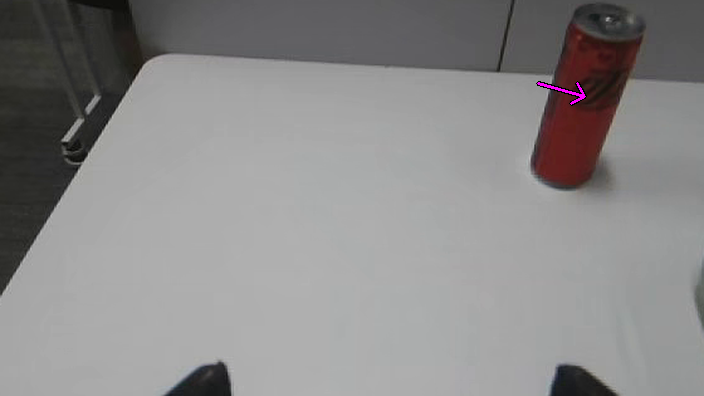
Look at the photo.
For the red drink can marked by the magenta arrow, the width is 2 in.
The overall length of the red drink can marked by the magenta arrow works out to 6 in.
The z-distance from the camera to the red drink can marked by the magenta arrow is 19 in.
